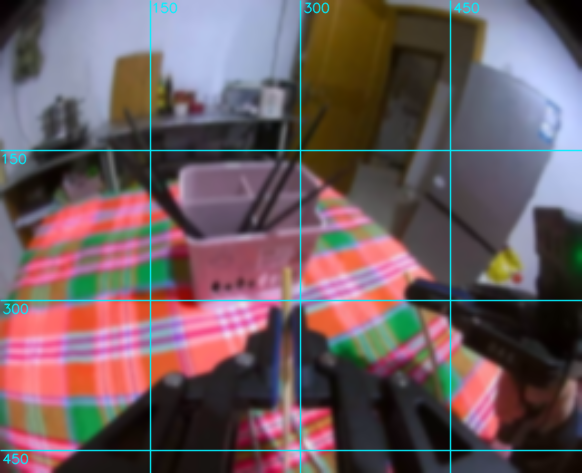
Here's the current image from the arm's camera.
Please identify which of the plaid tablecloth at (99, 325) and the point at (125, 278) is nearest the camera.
The plaid tablecloth at (99, 325)
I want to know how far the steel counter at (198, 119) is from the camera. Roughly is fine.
103 cm
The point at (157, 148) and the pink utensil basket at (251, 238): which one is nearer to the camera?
The pink utensil basket at (251, 238)
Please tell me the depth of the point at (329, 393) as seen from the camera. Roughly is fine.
6 cm
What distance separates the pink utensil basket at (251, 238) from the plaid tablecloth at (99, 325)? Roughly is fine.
22 cm
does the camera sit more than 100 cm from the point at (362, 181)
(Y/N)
Y
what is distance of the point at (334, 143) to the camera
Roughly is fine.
172 cm
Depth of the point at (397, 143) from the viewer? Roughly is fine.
346 cm
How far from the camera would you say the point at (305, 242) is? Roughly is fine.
25 cm
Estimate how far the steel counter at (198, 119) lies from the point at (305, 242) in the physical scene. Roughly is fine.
111 cm
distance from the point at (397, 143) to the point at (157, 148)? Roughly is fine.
362 cm
